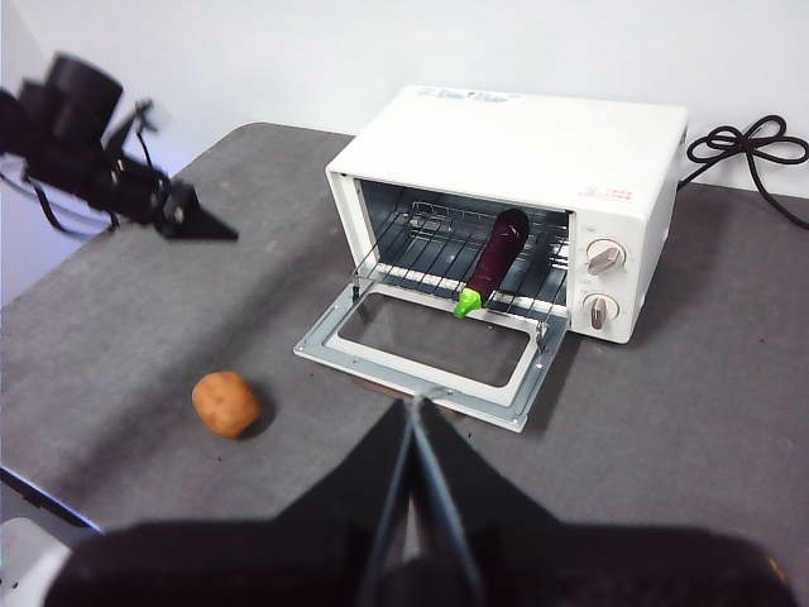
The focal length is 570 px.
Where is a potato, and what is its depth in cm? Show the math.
Pixel: (225, 404)
Endpoints: (207, 375), (243, 429)
Span in the image = sqrt((243 - 207)^2 + (429 - 375)^2) = 65 px
Physical span: about 7.6 cm
Depth = focal length * physical span / span in the image = 570 * 7.6 / 65 = 66.6 cm
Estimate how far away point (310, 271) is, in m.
0.84
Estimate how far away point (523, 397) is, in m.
0.59
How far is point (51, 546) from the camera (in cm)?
60.1
